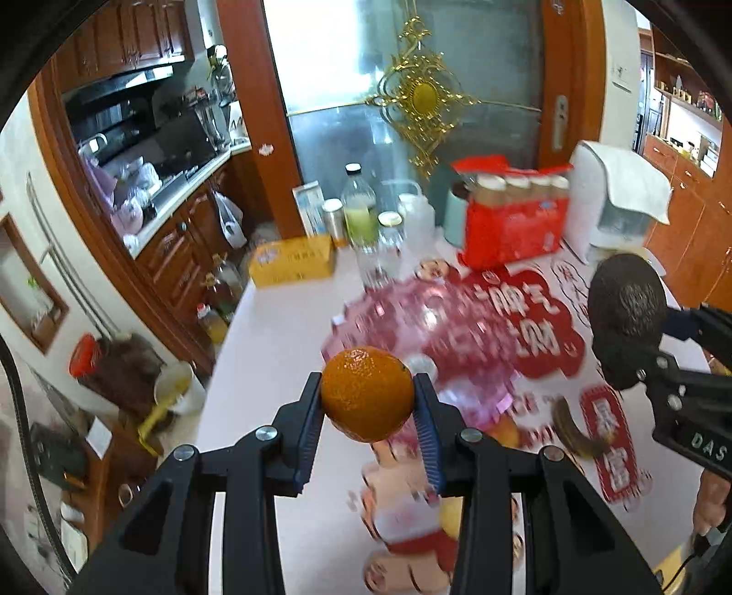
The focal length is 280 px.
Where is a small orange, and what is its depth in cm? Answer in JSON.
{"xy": [367, 389], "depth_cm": 10.0}
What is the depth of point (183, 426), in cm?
112.6
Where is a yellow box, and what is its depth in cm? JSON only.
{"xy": [301, 259], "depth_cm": 58.0}
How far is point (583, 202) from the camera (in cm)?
46.6
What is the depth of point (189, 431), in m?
1.11
